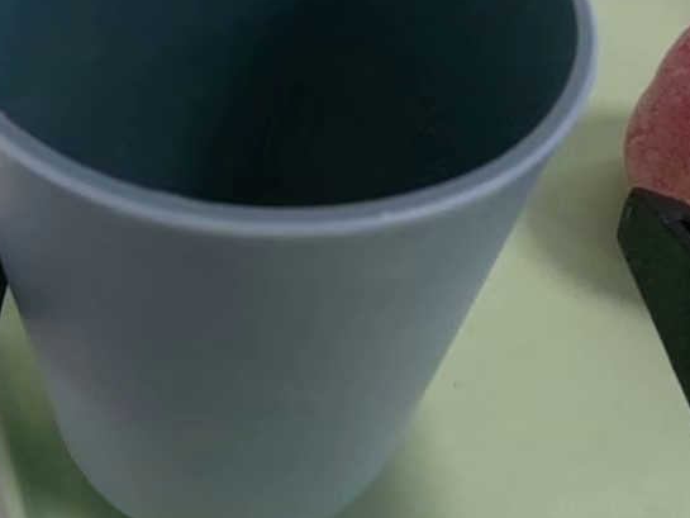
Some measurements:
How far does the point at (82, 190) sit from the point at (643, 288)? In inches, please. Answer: 3.3 in
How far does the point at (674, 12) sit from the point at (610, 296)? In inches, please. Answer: 4.8 in
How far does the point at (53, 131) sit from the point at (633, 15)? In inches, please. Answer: 8.2 in
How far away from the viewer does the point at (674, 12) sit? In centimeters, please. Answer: 27.4 cm
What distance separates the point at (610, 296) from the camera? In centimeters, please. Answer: 20.3 cm
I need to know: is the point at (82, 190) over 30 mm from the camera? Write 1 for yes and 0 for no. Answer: 1
